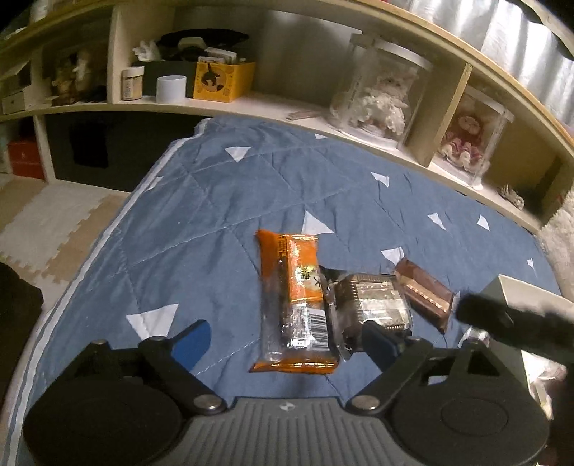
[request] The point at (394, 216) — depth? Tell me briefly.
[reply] Roughly 13.1 inches from the viewpoint.
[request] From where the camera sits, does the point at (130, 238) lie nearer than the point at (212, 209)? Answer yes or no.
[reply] Yes.
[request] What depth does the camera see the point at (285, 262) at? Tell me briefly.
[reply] About 8.1 inches.
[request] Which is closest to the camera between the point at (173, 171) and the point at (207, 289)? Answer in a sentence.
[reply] That would be the point at (207, 289).
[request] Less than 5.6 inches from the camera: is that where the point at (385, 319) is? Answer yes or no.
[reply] No.
